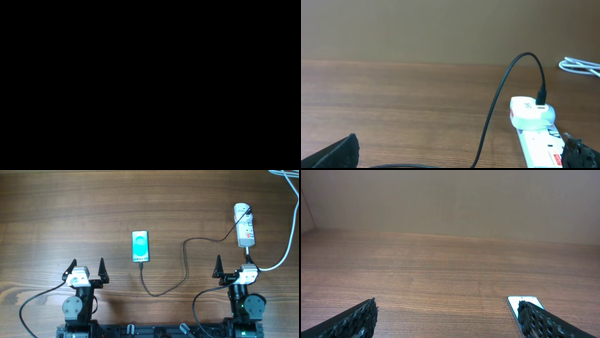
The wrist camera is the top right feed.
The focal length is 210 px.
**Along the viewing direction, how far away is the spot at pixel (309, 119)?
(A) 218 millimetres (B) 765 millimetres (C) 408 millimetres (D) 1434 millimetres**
(C) 408 millimetres

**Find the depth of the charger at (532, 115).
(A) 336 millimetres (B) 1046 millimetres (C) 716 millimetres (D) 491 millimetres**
(A) 336 millimetres

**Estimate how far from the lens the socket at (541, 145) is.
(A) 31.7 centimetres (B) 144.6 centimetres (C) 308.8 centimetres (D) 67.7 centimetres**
(A) 31.7 centimetres

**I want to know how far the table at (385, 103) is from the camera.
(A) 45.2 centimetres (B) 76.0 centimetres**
(A) 45.2 centimetres

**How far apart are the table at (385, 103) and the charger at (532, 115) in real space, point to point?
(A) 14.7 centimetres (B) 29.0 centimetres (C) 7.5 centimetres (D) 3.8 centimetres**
(B) 29.0 centimetres

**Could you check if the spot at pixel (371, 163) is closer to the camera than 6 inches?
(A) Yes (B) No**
(B) No

